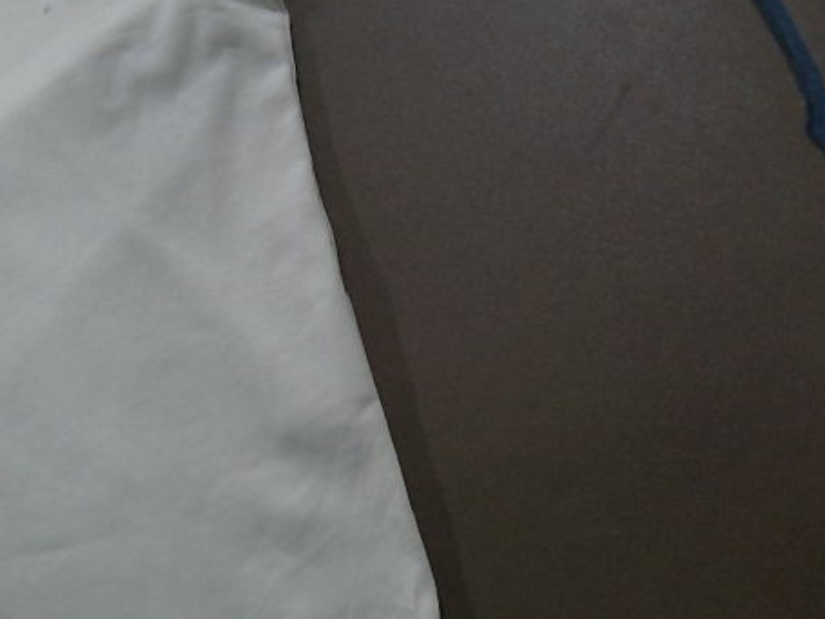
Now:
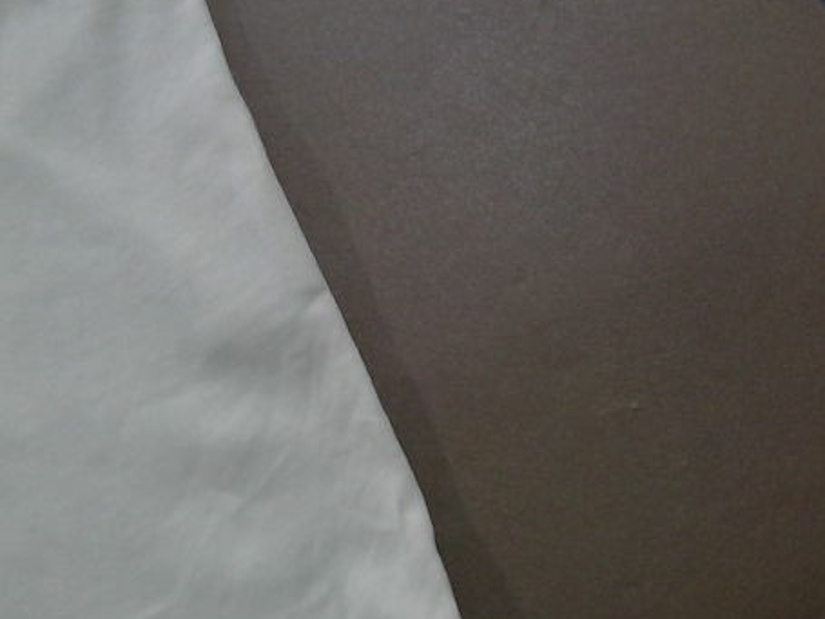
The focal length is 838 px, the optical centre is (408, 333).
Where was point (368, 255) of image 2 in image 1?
[416, 367]
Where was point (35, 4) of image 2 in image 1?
[164, 102]
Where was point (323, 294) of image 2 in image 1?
[374, 403]
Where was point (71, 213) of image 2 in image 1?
[184, 298]
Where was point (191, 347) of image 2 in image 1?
[268, 429]
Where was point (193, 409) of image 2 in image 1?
[266, 481]
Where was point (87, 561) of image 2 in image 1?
[180, 592]
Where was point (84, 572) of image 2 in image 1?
[177, 600]
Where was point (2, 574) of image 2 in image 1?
[118, 591]
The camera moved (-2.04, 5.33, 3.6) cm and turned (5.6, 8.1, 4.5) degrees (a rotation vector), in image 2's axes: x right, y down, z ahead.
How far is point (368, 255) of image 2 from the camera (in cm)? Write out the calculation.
In image 1: (416, 367)
Lens distortion: small
Corrected for the turn = (416, 367) rotated by (-5.6, -8.1, -4.5) degrees = (302, 454)
Disparity in y = 454 − 255 = 199 px
Pixels from centre = 454 − 333 = 121 px
Depth = (focal length × move down − pixels from centre × move ahead) ÷ disparity = (838 × 5.33 − 121 × 3.6) ÷ 199 = (4466.54 − 435.6) ÷ 199 = 4030.94 ÷ 199 = 20.3 cm
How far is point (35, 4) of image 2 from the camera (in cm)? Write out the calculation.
In image 1: (164, 102)
Lens distortion: small
Corrected for the turn = (164, 102) rotated by (-5.6, -8.1, -4.5) degrees = (21, 203)
Disparity in y = 203 − 4 = 199 px
Pixels from centre = 203 − 333 = -130 px
Depth = (focal length × move down − pixels from centre × move ahead) ÷ disparity = (838 × 5.33 − (-130) × 3.6) ÷ 199 = (4466.54 − (-468)) ÷ 199 = 4934.54 ÷ 199 = 24.8 cm
